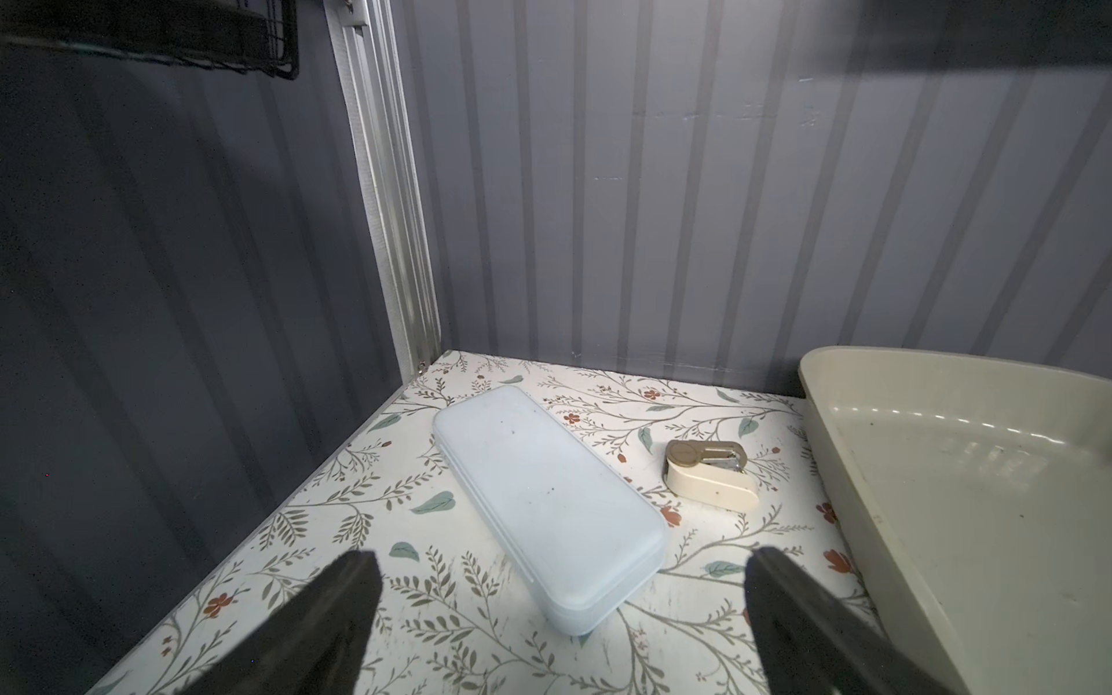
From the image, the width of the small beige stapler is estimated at 63 millimetres.
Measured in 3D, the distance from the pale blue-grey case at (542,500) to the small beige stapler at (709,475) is 124 millimetres.
